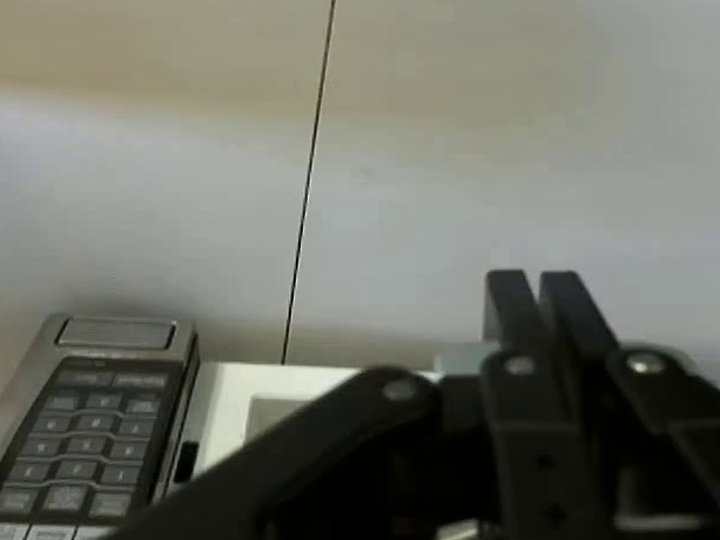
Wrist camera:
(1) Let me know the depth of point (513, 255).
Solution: 0.544 m
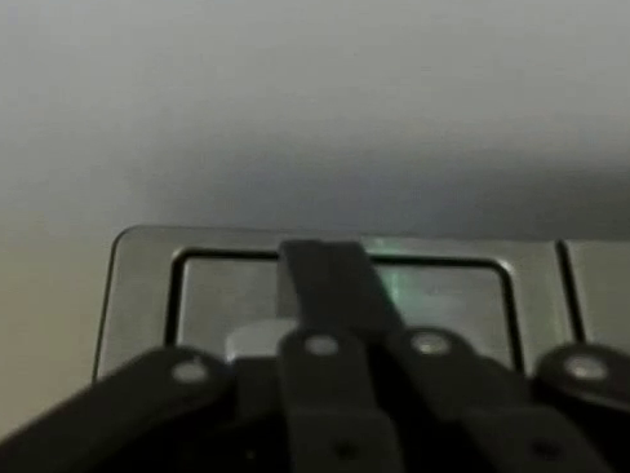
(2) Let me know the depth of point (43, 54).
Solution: 0.187 m
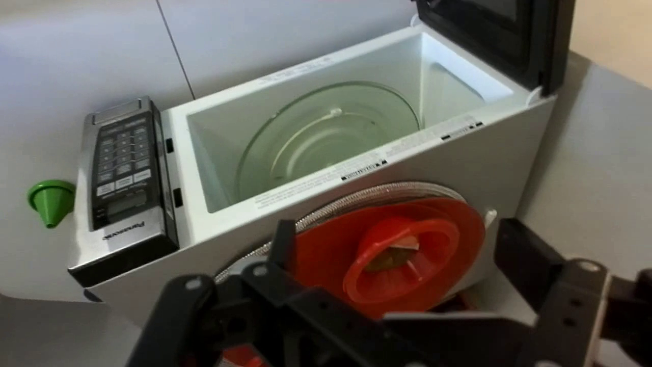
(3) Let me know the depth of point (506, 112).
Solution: 0.440 m
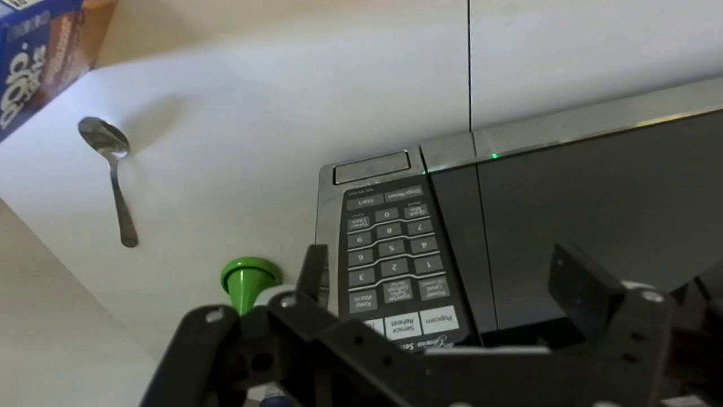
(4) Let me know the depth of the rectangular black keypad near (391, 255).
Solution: 0.288 m
